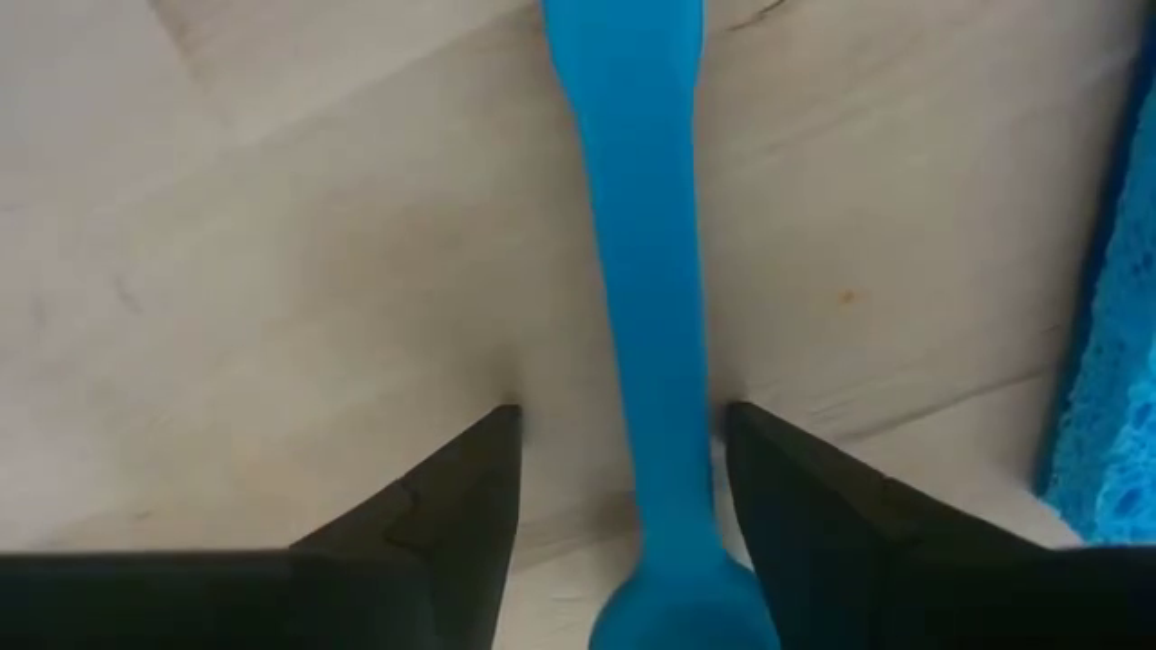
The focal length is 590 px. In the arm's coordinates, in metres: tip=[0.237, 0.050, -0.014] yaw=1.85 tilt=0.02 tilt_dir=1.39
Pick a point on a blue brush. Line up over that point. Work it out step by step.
Blue brush: pixel (636, 271)
Where the gripper would land: (629, 427)
Error right in the picture ≈ -0.001 m
Error up in the picture ≈ 0.033 m
Picture right, in the arm's axes = (cos(yaw), sin(yaw)) = (cos(1.85), sin(1.85)) = (-0.276, 0.961)
Picture up, in the arm's axes = (-sin(yaw), cos(yaw)) = (-0.961, -0.276)
Move = error right × picture right + error up × picture up = -0.001 × (-0.276, 0.961) + 0.033 × (-0.961, -0.276) = (-0.031, -0.010) m
Goal = tip + move = (0.237, 0.050) + (-0.031, -0.010) = (0.206, 0.040) m
Distance to move = √((-0.031)² + (-0.010)²) = 0.033 m
Lined up before the move (within 0.02 m)? 0.033 ≥ 0.02, so no
